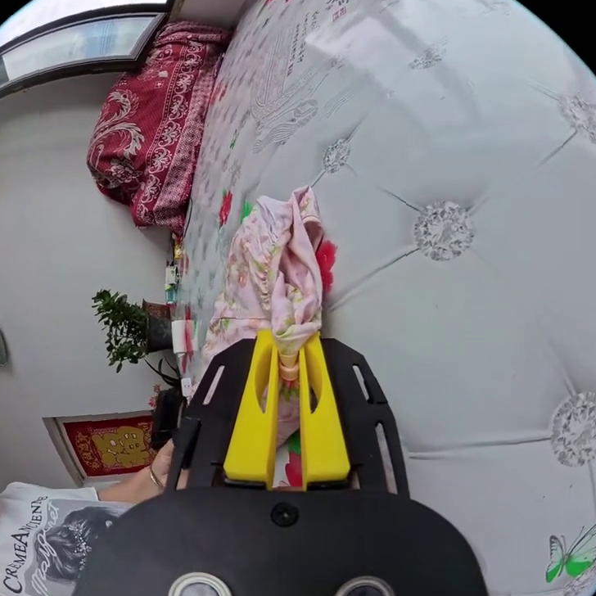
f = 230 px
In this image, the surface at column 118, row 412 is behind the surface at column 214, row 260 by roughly 75.7 centimetres.
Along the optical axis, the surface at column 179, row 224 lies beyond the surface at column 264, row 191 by 64.9 centimetres.
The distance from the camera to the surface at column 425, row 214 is 11.6 centimetres.
